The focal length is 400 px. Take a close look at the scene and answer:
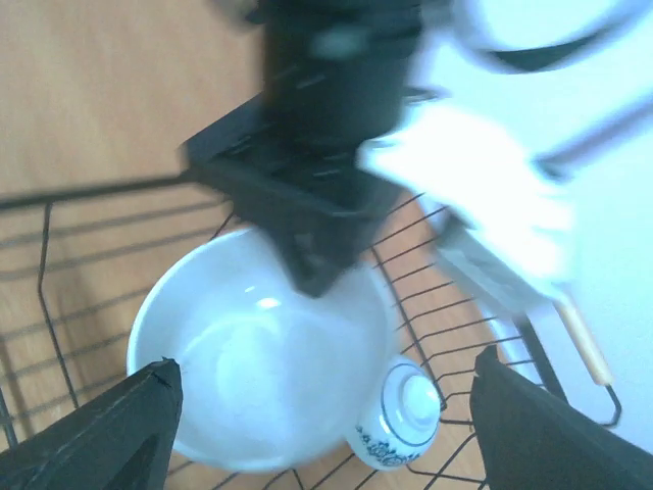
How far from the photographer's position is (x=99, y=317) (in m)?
0.32

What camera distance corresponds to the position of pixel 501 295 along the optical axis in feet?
0.44

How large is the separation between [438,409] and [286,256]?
0.29 m

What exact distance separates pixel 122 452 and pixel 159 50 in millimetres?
489

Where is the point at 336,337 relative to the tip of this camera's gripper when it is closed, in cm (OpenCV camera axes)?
(0.6, 1.7, 11.8)

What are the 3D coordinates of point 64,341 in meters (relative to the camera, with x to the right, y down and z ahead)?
(-0.196, 0.075, 0.301)

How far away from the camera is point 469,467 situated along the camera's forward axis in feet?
1.62

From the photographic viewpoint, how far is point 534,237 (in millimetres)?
124

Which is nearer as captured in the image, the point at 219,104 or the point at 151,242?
the point at 151,242

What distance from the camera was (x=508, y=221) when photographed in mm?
124

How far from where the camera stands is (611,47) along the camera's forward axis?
1.460 feet

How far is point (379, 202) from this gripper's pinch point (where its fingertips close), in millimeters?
57

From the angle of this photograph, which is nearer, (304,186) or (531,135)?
(304,186)

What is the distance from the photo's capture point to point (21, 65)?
36.1cm

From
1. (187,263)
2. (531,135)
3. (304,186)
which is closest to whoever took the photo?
(304,186)

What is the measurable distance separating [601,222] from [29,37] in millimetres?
669

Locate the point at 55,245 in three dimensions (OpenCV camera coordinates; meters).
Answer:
(-0.217, 0.003, 0.322)

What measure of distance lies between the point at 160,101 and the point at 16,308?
25.1cm

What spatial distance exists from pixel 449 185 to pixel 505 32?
1.637 ft

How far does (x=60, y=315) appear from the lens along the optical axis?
0.31 meters

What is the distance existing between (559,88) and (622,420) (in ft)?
1.56

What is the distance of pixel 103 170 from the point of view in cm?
36.8

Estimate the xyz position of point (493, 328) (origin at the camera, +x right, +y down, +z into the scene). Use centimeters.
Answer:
(27.2, 13.8, 64.1)

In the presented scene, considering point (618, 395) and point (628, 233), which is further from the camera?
point (618, 395)

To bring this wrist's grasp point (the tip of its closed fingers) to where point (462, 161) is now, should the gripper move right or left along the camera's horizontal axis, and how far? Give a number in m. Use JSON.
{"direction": "right", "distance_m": 0.045}

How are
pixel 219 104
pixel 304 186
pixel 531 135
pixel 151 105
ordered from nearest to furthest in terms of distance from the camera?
1. pixel 304 186
2. pixel 151 105
3. pixel 219 104
4. pixel 531 135

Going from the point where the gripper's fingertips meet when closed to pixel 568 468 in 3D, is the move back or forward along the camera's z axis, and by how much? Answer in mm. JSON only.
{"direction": "back", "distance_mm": 36}
